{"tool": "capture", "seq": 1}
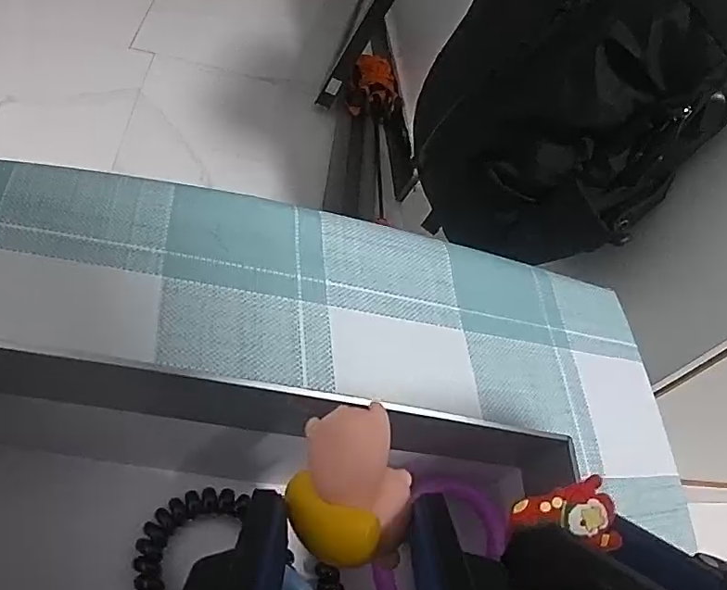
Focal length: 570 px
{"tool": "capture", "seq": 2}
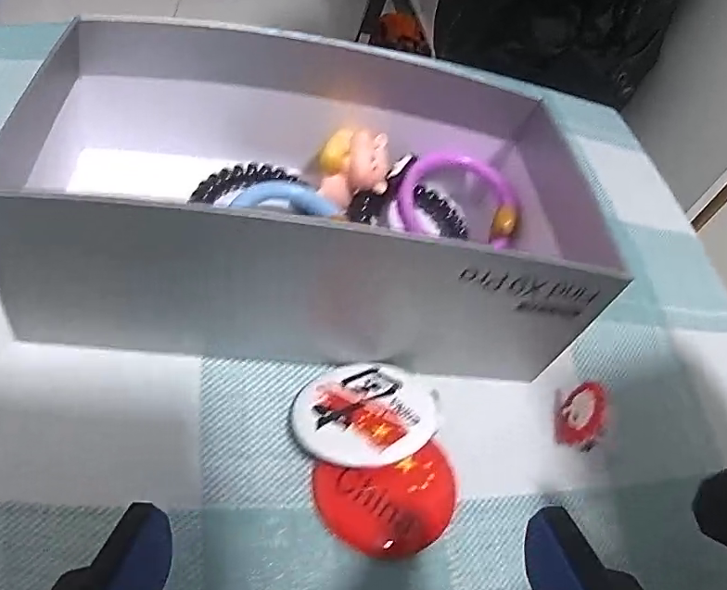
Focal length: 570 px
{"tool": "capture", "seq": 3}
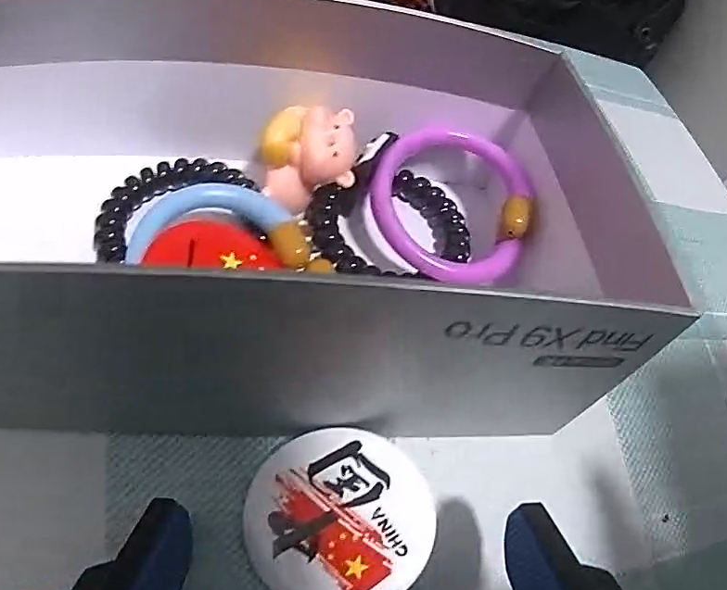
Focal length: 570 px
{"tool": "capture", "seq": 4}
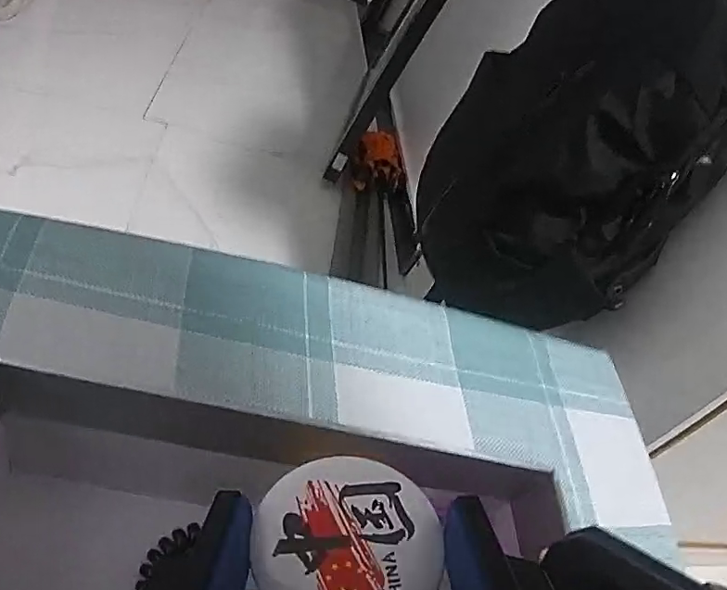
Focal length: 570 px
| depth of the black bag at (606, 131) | 16.1 inches |
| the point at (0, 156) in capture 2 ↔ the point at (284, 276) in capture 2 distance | 3.2 inches |
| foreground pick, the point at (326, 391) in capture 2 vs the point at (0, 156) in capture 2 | the point at (0, 156) in capture 2 |
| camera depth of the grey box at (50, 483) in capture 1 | 5.8 inches |
